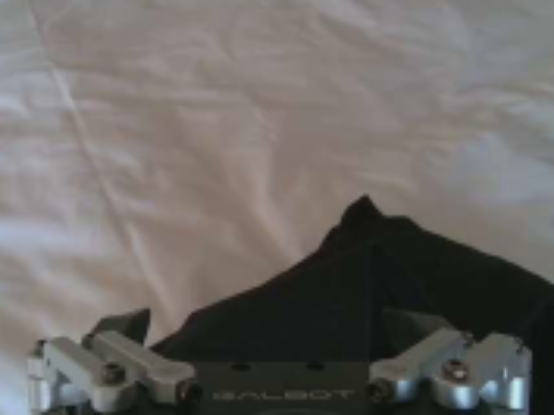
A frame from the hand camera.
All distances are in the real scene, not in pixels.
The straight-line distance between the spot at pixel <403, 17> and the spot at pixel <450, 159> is 30.9 cm.
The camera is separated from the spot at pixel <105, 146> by 53.8 cm.
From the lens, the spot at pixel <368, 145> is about 51.1 cm away.
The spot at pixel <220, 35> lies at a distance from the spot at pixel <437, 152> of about 38.4 cm.
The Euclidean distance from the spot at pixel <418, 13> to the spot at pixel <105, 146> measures 45.6 cm.
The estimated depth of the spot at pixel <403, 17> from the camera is 70.4 cm.
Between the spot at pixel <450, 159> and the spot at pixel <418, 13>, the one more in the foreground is the spot at pixel <450, 159>.
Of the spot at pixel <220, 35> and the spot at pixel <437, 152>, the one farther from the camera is the spot at pixel <220, 35>.
